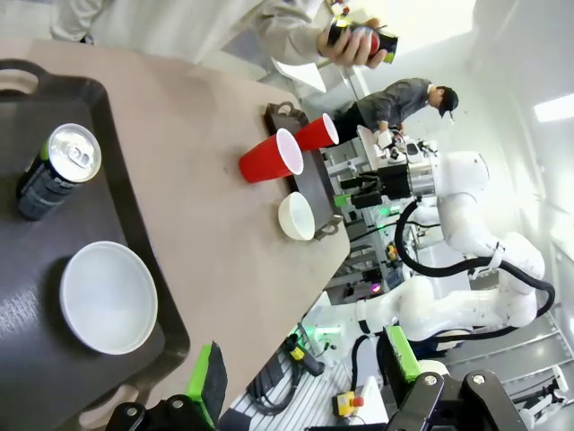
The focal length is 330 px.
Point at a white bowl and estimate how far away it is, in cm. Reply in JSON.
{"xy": [108, 296], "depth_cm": 33.6}
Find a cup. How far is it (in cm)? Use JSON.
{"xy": [278, 157], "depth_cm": 61.4}
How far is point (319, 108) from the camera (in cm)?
396.8
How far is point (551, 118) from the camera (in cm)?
259.4
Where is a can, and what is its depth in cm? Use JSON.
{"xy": [68, 161], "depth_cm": 21.2}
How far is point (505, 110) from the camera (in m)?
3.22
